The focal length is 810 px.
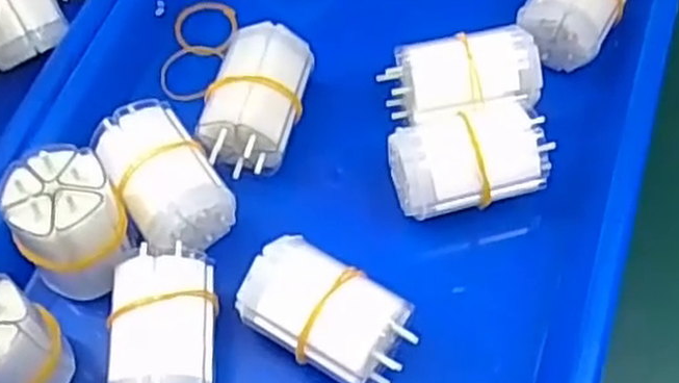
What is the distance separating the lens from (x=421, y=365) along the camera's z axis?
12.80 inches

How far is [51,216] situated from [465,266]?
16.9 cm

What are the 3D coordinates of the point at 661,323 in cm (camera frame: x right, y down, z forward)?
(13.4, 5.5, 33.6)

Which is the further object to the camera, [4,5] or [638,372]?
[4,5]

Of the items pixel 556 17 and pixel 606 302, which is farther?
pixel 556 17

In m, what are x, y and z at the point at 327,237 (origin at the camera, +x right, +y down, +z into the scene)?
(-0.005, 0.020, 0.356)

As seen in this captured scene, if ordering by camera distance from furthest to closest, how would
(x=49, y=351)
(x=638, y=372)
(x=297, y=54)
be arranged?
(x=297, y=54) → (x=638, y=372) → (x=49, y=351)

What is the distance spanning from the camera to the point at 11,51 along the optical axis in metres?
0.37

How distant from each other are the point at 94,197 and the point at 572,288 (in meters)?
0.19

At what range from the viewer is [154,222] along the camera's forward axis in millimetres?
318

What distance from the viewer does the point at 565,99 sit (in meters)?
0.38

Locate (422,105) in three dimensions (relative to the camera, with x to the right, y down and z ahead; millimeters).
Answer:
(36, -37, 349)

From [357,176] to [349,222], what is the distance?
0.02 metres

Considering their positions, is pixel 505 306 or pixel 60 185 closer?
pixel 60 185

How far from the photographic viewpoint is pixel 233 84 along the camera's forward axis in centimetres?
34.2

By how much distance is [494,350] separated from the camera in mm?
324

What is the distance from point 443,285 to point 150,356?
0.13 m

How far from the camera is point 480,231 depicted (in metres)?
0.36

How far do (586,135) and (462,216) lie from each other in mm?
69

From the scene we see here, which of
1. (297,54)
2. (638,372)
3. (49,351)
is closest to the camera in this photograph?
(49,351)

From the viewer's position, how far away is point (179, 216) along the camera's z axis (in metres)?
0.32

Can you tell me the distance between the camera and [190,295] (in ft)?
0.98

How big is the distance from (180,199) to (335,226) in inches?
2.91
